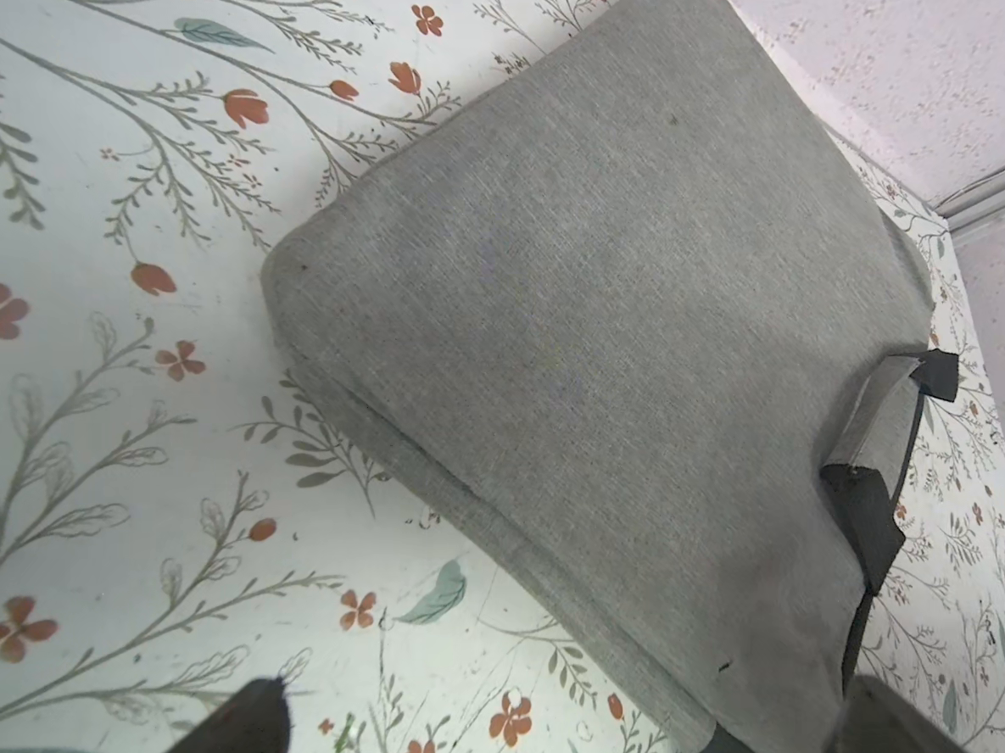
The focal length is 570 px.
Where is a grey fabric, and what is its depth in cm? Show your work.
Pixel: (592, 309)
Edge pixels: (458, 113), (845, 638)
Size in pixels = sqrt((845 - 458)^2 + (638 - 113)^2) = 652 px
Actual size ≈ 27.7 cm
Distance from the camera = focal length * actual size / size in pixels = 570 * 27.7 / 652 = 24.2 cm
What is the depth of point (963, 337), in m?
0.55
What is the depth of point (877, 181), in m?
0.56
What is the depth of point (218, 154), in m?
0.19
